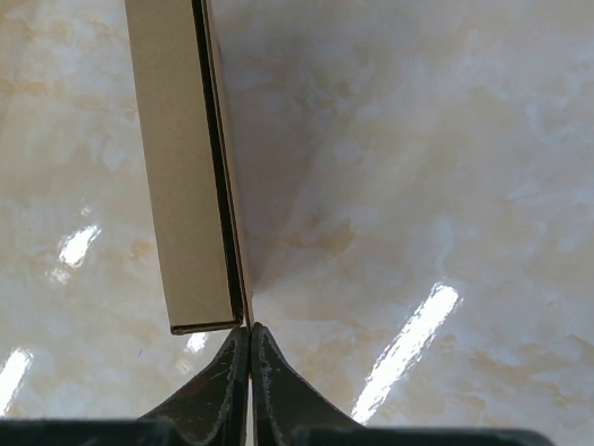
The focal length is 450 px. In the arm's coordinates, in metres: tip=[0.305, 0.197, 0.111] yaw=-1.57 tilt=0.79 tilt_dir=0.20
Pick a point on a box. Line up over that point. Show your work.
Box: pixel (175, 50)
Spot straight below the gripper: (288, 295)
Offset right in the image ≈ -0.029 m
Offset up in the image ≈ 0.097 m
Image right, in the arm's axes = (cos(yaw), sin(yaw)) = (cos(-1.57), sin(-1.57)) = (0.001, -1.000)
Image up, in the arm's axes = (-sin(yaw), cos(yaw)) = (1.000, 0.001)
Move = offset right × image right + offset up × image up = -0.029 × (0.001, -1.000) + 0.097 × (1.000, 0.001) = (0.097, 0.029) m
New position = tip + move = (0.305, 0.197) + (0.097, 0.029) = (0.402, 0.226) m
Distance to move = √(0.097² + 0.029²) = 0.101 m
Lined up before the move (within 0.02 m)? 0.101 ≥ 0.02, so no
